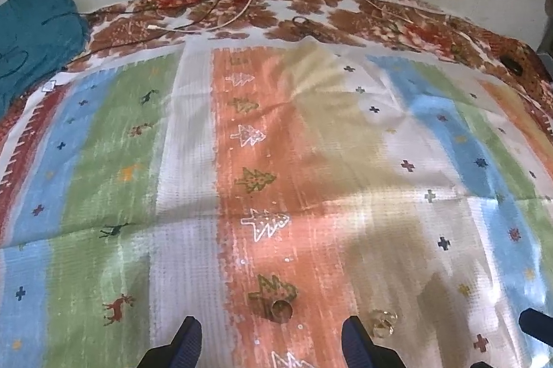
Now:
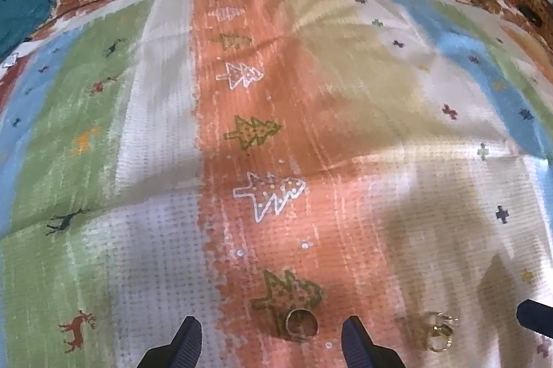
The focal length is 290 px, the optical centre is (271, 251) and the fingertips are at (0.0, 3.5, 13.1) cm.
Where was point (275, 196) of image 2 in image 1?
[268, 225]
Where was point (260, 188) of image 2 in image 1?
[259, 219]
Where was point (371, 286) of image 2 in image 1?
[332, 290]
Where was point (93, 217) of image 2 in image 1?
[140, 228]
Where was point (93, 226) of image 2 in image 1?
[140, 234]
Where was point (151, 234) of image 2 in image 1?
[182, 243]
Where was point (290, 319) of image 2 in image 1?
[274, 306]
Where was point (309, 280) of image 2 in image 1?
[289, 282]
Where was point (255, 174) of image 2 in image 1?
[256, 210]
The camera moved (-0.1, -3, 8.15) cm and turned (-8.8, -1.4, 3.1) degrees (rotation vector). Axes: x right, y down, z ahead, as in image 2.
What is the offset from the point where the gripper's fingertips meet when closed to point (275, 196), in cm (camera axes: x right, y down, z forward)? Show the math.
Same point in image 1: (268, 225)
Lens distortion: small
With the camera's turn undone = (268, 225) rotated by (8.8, 1.4, -3.1) degrees = (272, 179)
Disparity in y = 179 - 196 = -17 px
Pixels from centre = 179 - 251 = -72 px
Depth = (focal length * move down - pixels from centre * move ahead) / disparity = (290 * (-3) - (-72) * 8.15) / (-17) = (-870 - (-586.8)) / (-17) = -283.2 / (-17) = 16.7 cm
Right of the camera = (x - centre x) * depth / focal length = (275 - 271) * 16.7 / 290 = 0.2 cm
Down from the camera = (y - centre y) * depth / focal length = (196 - 251) * 16.7 / 290 = -3.2 cm
From the fingertips = (right, down, depth) - fingertips = (0.2, -3.2, 16.7) - (0.0, 3.5, 13.1) = (0.2, -6.7, 3.6) cm
If I closed now, would that point be between the fingertips? no
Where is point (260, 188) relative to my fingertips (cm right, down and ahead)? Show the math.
Same point in image 1: (259, 219)
Lens distortion: too large to triangulate
Estimated depth ~ 17.2 cm
Right of the camera = (x - centre x) * depth / focal length = (260 - 271) * 17.2 / 290 = -0.7 cm
Down from the camera = (y - centre y) * depth / focal length = (188 - 251) * 17.2 / 290 = -3.7 cm
From the fingertips = (right, down, depth) - fingertips = (-0.7, -3.7, 17.2) - (0.0, 3.5, 13.1) = (-0.7, -7.2, 4.1) cm
If I closed now, would that point be between the fingertips? no
